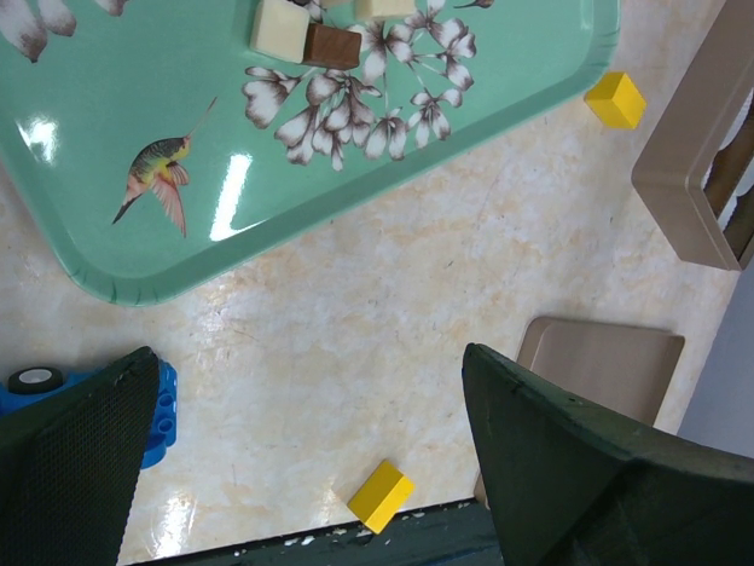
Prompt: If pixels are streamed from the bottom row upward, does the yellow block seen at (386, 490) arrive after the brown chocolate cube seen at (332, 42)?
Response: no

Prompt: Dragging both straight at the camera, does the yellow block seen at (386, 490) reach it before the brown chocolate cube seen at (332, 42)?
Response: no

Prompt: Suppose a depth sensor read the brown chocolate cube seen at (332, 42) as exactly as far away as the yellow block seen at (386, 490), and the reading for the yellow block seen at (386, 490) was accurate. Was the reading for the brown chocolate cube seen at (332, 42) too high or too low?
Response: too high

